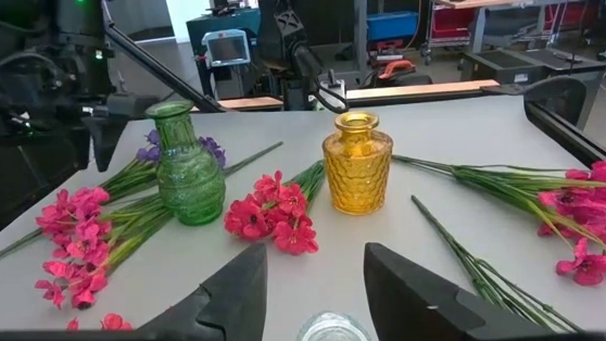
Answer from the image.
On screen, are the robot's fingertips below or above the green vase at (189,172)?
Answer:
below
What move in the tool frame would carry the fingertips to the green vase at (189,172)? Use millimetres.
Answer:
left by 111 millimetres, down by 50 millimetres, forward by 263 millimetres
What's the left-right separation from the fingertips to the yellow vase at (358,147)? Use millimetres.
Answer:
right by 64 millimetres
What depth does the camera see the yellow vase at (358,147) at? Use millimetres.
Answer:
about 353 millimetres
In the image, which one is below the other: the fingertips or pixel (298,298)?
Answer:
pixel (298,298)
